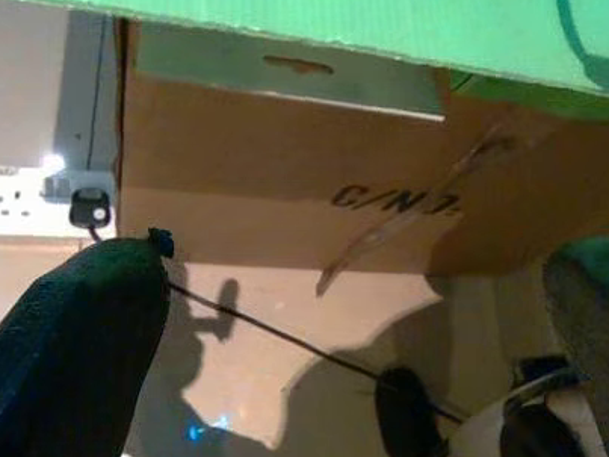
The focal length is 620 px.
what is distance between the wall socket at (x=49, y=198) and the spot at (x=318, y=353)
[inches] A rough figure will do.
14 inches or so.
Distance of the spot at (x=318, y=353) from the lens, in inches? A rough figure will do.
It's roughly 30 inches from the lens.
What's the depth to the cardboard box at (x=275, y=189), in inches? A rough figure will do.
Looks like 20 inches.
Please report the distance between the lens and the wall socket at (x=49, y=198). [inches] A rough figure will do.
Looks like 27 inches.
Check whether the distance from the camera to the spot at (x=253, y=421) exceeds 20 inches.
yes
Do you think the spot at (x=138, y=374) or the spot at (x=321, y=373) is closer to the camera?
That would be the spot at (x=138, y=374).
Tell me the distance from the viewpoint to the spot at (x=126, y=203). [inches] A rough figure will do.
21 inches or so.
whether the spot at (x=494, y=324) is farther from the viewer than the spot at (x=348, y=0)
yes
